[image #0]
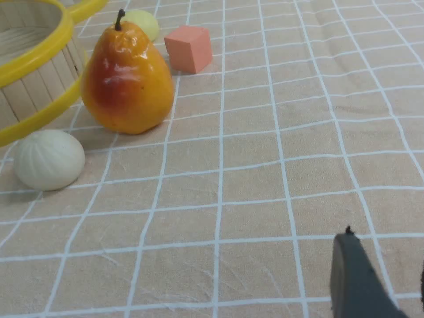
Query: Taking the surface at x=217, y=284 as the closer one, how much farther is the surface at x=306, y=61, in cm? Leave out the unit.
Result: 17.9
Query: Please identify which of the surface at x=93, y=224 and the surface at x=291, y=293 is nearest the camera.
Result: surface at x=291, y=293
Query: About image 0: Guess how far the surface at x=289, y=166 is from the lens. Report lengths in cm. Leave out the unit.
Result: 30.7
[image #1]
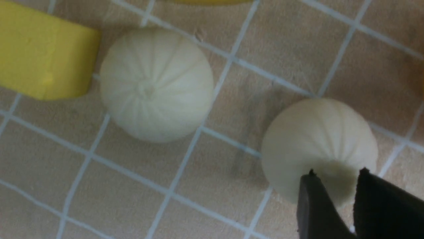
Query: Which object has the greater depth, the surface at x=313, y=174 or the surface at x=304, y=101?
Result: surface at x=304, y=101
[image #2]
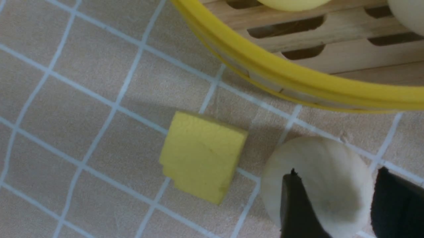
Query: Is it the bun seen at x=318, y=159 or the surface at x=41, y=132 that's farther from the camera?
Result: surface at x=41, y=132
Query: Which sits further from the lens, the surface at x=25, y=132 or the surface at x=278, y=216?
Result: surface at x=25, y=132
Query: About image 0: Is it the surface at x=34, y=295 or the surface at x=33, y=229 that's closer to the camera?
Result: surface at x=34, y=295
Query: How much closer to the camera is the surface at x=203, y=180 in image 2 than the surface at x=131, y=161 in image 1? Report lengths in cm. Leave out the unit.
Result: 2.9
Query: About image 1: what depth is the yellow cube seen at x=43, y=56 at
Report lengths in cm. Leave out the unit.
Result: 13.6
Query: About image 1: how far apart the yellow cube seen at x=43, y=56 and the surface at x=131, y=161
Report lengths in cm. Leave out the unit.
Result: 6.9
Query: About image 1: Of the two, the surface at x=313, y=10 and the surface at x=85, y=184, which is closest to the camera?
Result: surface at x=313, y=10
